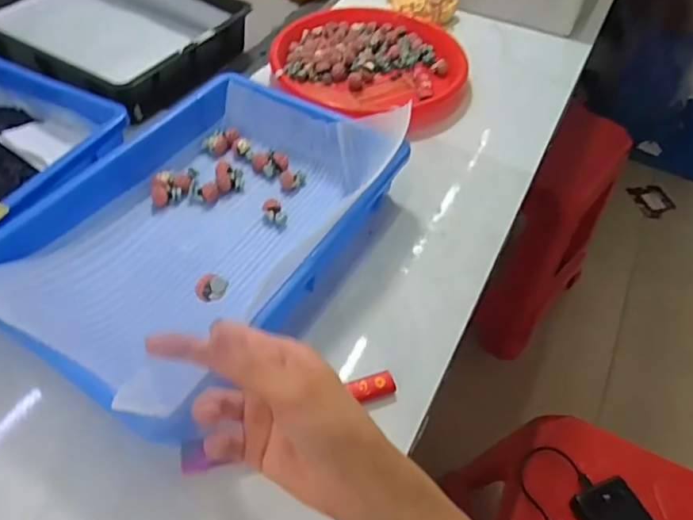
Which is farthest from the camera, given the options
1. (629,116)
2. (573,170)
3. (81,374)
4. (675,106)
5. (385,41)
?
(629,116)

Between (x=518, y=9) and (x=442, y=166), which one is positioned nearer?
(x=442, y=166)

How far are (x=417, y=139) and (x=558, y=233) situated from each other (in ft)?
2.19

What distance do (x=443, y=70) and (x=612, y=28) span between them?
1.26 m

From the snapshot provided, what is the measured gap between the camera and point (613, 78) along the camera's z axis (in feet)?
5.81

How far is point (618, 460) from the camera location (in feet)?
2.38

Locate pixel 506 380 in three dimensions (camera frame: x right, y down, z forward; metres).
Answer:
(0.378, 0.287, 1.316)

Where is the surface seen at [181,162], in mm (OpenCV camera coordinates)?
(-187, -111, 587)

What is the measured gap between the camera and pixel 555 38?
2.598 feet

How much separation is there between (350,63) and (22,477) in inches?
23.69

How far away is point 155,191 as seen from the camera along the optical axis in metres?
0.53

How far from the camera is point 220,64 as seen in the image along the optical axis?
71.7 cm

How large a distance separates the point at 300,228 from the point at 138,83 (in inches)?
10.69

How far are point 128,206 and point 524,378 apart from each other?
105.4 centimetres

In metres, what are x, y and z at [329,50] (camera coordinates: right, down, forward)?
(-0.025, -0.288, 0.725)

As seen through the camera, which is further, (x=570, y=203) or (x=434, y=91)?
(x=570, y=203)

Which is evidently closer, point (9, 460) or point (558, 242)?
point (9, 460)

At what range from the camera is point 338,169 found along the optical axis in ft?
1.86

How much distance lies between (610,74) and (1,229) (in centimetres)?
185.4

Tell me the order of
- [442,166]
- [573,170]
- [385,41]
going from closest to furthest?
1. [442,166]
2. [385,41]
3. [573,170]

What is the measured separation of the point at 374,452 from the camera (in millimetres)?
282

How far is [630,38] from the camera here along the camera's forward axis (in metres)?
1.65

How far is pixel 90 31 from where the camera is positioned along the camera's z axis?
73.7 centimetres
